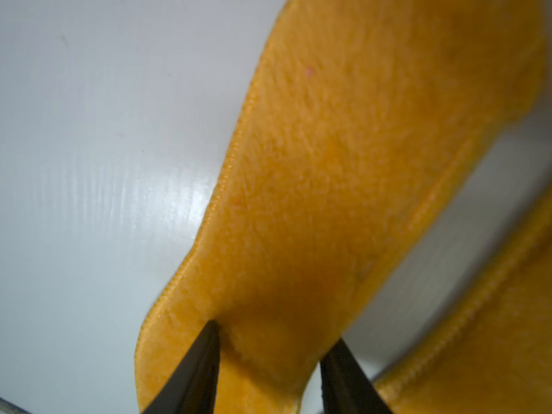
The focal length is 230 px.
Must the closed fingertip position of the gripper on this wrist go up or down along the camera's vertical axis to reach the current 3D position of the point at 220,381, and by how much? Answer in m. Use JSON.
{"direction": "down", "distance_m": 0.022}

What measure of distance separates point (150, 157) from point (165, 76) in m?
0.028

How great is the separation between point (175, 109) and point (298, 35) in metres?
0.046

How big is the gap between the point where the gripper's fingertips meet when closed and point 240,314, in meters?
0.015

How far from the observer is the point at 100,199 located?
9.5 centimetres

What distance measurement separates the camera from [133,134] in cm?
8.4

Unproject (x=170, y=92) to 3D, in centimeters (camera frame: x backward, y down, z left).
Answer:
(-7.8, -3.7, 3.7)

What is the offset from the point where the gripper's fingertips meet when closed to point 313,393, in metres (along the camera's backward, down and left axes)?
(-0.011, 0.029, -0.020)

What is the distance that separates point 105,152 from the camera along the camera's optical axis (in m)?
0.088

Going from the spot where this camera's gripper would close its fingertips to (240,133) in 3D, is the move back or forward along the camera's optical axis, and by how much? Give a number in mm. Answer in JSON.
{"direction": "back", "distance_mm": 19}

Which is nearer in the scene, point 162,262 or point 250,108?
point 250,108

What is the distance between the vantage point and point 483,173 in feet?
0.234

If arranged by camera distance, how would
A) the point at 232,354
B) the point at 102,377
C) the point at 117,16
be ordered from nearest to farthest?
the point at 117,16, the point at 232,354, the point at 102,377

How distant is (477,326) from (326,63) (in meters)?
0.097

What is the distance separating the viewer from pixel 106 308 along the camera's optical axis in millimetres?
113

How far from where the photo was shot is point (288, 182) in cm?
7.7

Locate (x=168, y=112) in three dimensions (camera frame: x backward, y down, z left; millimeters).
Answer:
(-80, -31, 38)

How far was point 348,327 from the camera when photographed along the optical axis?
0.308 feet

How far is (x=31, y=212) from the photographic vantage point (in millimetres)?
102

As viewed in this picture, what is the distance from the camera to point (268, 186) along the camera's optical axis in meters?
0.078

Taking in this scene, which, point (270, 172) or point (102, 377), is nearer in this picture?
point (270, 172)

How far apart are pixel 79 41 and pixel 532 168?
0.150 meters

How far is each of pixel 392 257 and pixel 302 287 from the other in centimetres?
3.2

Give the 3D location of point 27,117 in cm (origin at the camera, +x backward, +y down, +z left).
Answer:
(-8.8, -3.4, 10.0)

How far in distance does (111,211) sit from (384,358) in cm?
12.6

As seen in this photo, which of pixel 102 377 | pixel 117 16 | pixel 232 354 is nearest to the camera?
pixel 117 16

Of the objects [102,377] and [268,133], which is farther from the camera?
[102,377]
